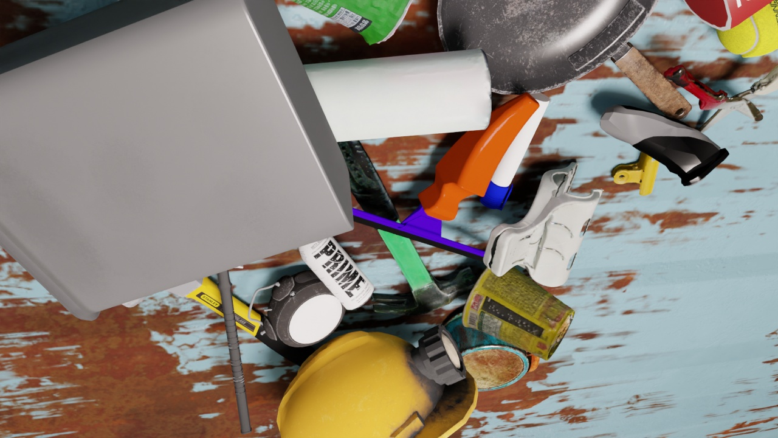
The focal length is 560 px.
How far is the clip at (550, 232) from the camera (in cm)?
60.8
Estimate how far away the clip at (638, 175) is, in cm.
64.3
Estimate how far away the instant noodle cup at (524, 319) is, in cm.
67.2
